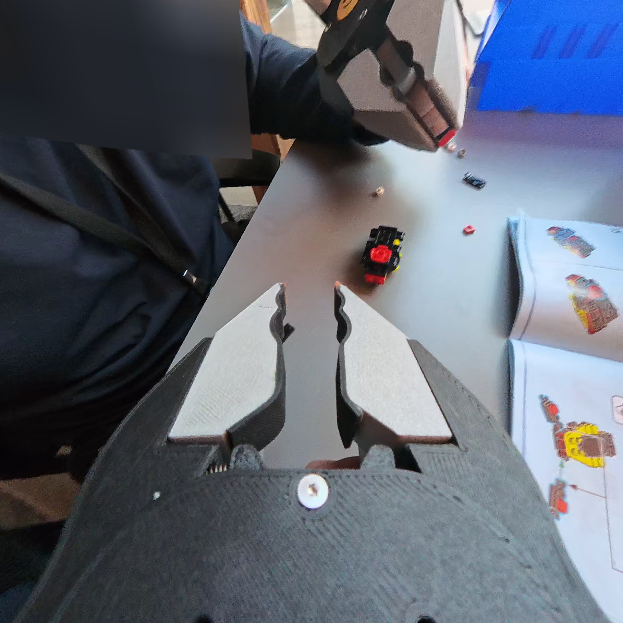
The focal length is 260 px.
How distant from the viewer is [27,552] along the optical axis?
201 millimetres

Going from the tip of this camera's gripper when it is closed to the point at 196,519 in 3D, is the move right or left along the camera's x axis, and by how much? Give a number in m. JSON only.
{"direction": "left", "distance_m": 0.020}

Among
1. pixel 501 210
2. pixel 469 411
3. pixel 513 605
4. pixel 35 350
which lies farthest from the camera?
pixel 501 210

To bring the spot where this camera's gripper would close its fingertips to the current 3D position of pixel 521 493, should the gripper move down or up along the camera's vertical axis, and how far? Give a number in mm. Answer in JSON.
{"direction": "down", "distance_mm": 51}

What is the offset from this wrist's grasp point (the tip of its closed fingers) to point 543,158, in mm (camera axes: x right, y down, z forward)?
(244, -146, 121)

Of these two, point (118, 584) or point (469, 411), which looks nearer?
point (118, 584)

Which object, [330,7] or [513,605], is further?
[330,7]

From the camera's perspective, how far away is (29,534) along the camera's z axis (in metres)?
0.29

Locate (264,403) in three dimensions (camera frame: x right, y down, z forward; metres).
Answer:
(-0.013, 0.025, 0.071)

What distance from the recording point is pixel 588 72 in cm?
26.8

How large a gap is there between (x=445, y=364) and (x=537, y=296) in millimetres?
77

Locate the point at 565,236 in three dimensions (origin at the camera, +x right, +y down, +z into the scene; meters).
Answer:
(0.206, -0.061, 0.213)

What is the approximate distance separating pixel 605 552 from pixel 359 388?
0.565ft

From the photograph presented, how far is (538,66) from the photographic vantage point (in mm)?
277

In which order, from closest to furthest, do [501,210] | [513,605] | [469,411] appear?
[513,605] < [469,411] < [501,210]

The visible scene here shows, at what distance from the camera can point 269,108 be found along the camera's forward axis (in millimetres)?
353

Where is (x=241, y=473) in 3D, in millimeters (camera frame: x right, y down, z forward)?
(-14, 32, 52)

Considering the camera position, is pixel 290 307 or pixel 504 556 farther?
pixel 290 307

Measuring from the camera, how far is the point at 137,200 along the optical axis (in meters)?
0.23

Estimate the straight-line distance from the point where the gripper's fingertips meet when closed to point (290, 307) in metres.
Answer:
0.08

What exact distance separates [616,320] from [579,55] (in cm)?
28.5

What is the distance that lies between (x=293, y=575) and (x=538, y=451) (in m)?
0.18

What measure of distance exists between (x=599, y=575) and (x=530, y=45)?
0.43m

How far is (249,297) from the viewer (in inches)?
9.35

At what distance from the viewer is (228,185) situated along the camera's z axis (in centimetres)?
43.3

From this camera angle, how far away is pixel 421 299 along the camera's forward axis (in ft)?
0.70

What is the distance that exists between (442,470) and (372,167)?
0.32m
